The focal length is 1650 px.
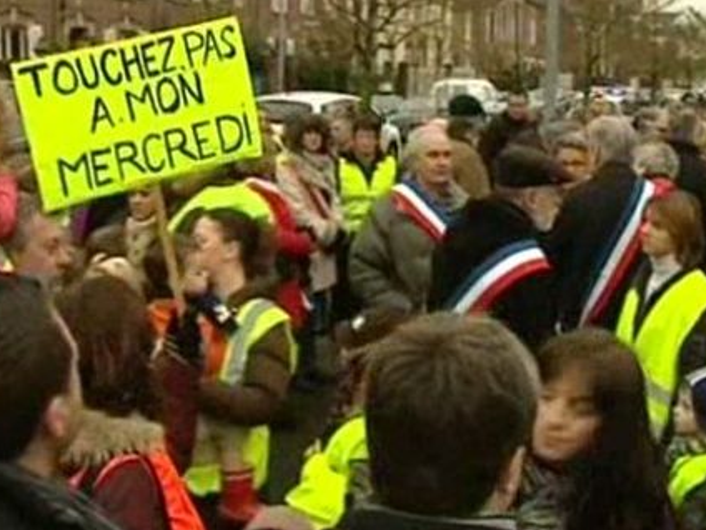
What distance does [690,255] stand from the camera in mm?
5858

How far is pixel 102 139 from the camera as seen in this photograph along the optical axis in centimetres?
584

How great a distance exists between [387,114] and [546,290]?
25.6 metres

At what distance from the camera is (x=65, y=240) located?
5.57 m

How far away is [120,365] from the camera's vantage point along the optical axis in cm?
353

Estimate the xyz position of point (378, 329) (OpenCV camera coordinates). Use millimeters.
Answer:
(69, 171, 4409)

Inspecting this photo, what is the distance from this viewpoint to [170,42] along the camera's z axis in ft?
20.0

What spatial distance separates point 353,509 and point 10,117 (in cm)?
343

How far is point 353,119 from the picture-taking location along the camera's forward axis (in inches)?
446

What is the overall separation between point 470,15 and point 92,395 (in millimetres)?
67307

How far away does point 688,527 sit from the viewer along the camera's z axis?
13.2 feet

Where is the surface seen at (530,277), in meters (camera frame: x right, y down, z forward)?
(0.65, 0.05, 6.02)

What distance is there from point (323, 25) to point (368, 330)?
139 feet

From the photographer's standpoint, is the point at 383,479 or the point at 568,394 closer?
the point at 383,479

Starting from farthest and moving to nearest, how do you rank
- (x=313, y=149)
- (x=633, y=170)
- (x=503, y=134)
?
(x=503, y=134), (x=313, y=149), (x=633, y=170)

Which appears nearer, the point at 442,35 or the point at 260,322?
the point at 260,322

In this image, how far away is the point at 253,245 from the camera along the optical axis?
528 centimetres

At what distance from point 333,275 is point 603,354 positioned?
658 centimetres

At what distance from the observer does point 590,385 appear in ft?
12.6

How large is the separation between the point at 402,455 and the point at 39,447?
0.68m

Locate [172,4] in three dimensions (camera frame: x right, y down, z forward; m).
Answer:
(-5.90, -8.51, 54.27)

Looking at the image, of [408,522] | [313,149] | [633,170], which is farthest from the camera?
[313,149]

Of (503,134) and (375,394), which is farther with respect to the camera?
(503,134)
